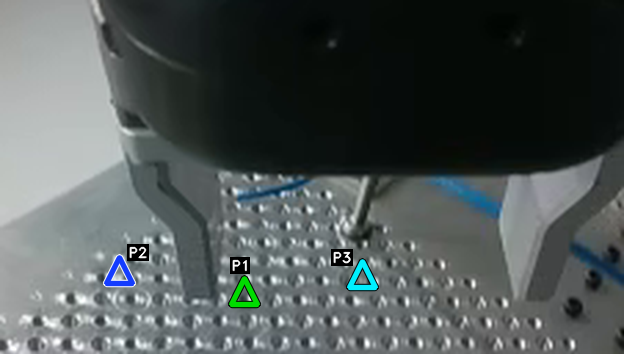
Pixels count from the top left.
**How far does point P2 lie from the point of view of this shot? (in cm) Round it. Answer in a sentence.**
Point P2 is at a depth of 42 cm.

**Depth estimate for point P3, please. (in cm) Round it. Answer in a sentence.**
Point P3 appears at a camera distance of 45 cm.

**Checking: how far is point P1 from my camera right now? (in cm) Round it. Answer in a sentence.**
Point P1 appears at a camera distance of 43 cm.

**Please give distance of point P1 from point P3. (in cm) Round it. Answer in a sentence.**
As the crow flies, point P1 to point P3 is 7 cm.

